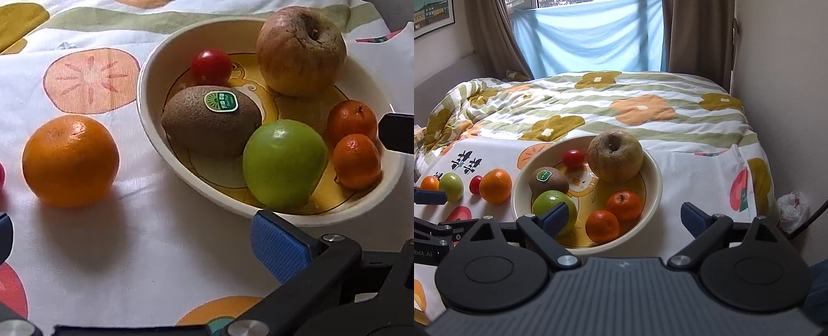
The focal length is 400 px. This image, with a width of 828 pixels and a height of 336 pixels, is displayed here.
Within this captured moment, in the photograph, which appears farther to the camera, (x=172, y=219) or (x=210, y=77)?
(x=210, y=77)

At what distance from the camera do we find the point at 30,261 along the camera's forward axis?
211 millimetres

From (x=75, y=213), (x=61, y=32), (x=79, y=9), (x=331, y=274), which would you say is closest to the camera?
(x=331, y=274)

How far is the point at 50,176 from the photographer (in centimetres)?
21.0

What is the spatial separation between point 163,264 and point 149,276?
1.1 centimetres

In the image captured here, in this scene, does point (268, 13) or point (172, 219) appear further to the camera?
point (268, 13)

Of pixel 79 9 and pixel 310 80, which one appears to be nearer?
pixel 310 80

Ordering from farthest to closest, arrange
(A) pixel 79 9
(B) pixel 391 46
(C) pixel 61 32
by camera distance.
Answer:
(A) pixel 79 9, (C) pixel 61 32, (B) pixel 391 46

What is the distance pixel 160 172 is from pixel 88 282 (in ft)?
0.290

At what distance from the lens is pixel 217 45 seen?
1.065ft

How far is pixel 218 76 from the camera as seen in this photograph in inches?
11.65

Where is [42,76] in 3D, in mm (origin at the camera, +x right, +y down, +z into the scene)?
(-135, -75, 301)

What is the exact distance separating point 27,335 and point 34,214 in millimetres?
185

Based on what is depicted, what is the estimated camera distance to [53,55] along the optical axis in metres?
0.320

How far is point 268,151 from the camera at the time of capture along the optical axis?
231 millimetres

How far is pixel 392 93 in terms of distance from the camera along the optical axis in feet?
1.161

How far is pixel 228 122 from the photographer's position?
0.798ft

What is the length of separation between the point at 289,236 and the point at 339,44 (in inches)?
8.33

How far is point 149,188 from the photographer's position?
254 millimetres

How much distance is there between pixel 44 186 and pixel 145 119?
2.92 inches

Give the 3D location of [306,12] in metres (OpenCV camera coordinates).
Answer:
(0.080, -0.116, 0.282)

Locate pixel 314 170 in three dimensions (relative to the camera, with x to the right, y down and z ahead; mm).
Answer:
(63, 3, 227)
